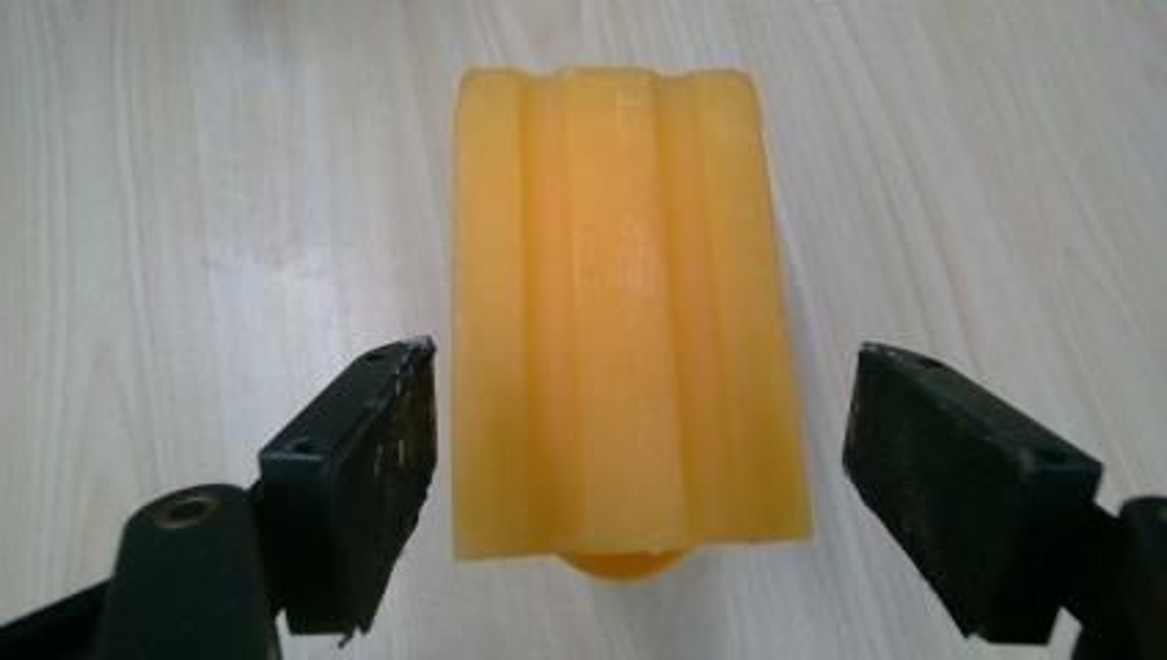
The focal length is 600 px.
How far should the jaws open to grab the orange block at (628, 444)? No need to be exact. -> Around 3 in
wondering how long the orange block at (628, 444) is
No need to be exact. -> Around 5 in
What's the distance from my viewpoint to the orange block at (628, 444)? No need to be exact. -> Around 5 in
